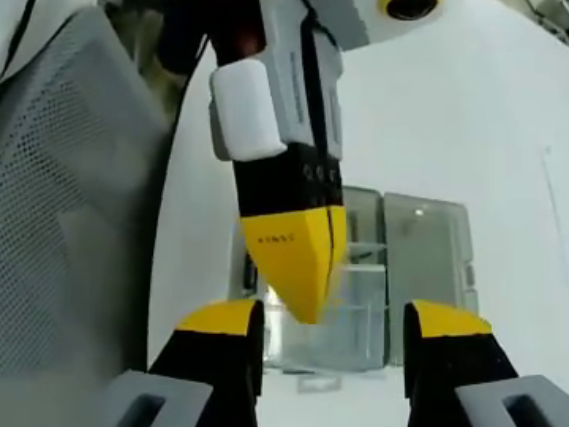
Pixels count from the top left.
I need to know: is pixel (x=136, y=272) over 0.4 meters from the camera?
no
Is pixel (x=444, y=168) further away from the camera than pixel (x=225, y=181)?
yes
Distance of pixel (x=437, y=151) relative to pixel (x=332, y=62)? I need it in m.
Somewhere around 0.30 meters.
